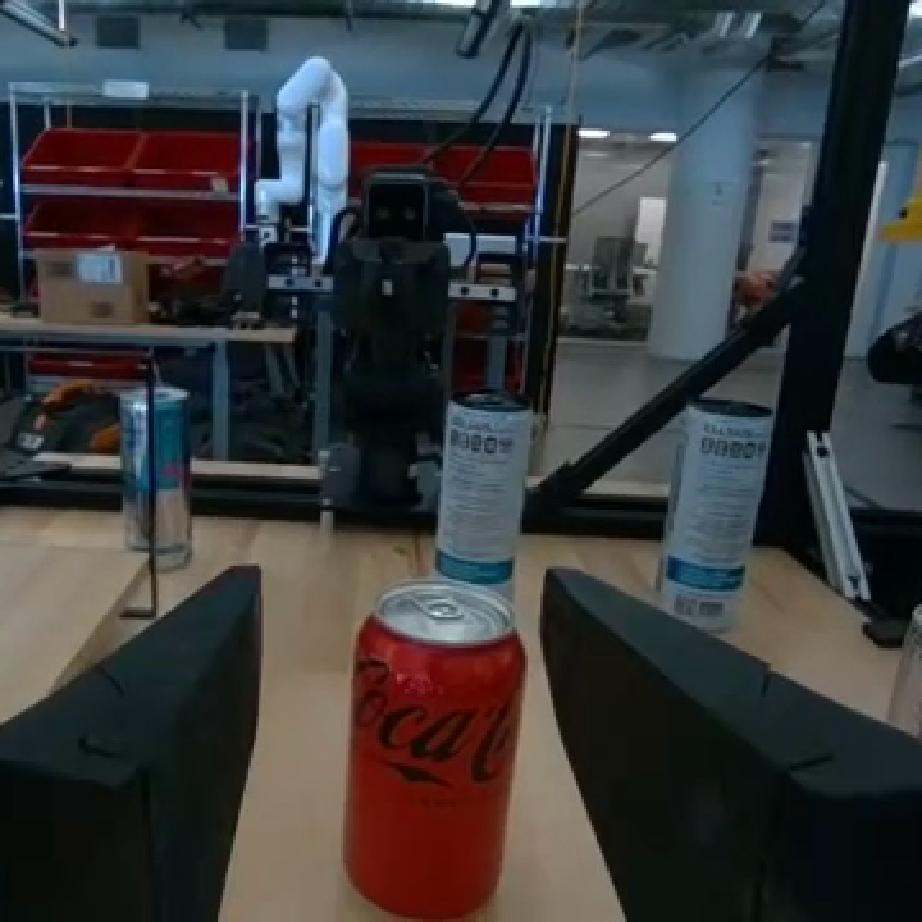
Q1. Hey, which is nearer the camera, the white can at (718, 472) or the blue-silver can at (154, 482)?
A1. white can

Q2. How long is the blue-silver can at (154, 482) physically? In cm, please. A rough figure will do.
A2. 14

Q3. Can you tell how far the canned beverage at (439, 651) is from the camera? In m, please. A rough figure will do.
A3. 0.28

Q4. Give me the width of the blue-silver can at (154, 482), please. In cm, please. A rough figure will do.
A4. 5

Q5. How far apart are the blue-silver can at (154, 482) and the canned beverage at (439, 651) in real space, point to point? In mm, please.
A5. 395

